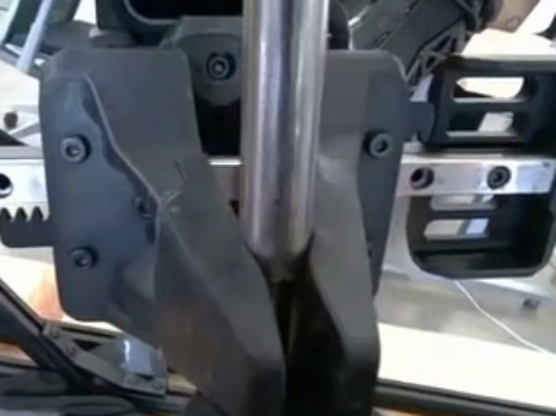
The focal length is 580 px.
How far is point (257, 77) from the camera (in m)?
0.077
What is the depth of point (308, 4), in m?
0.073
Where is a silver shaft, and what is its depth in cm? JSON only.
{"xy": [282, 238], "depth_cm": 8.1}
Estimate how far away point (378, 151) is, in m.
0.126
